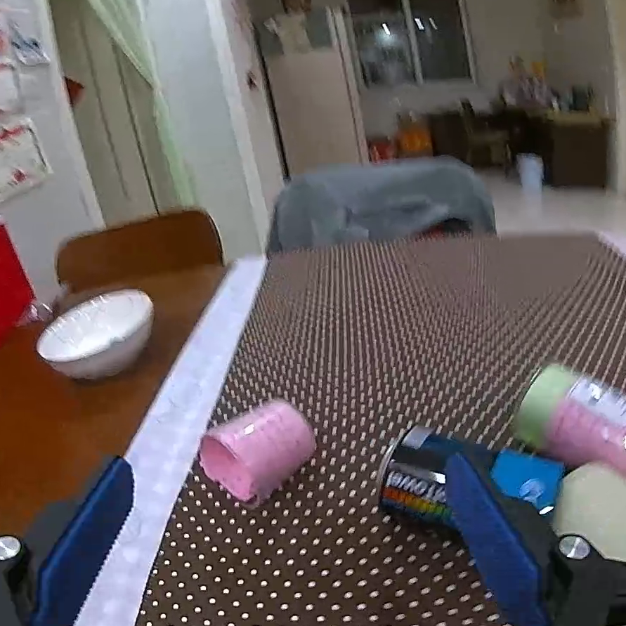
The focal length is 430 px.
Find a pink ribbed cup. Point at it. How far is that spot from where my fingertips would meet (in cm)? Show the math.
Where the fingertips would meet: pixel (285, 454), depth ≈ 13.1 cm
Pink ribbed cup: pixel (258, 458), depth ≈ 29.5 cm
Forward = object depth − fingertip depth = 29.5 − 13.1 = 16.4 cm
Right of the fingertips ≈ -1.9 cm
Down from the fingertips ≈ 4.7 cm
Total distance = √(forward² + right² + down²) = √(16.4² + (-1.9)² + 4.7²) = 17.2 cm
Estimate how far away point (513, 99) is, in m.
3.86
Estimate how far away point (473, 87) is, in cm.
401.2
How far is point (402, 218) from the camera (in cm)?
89.5
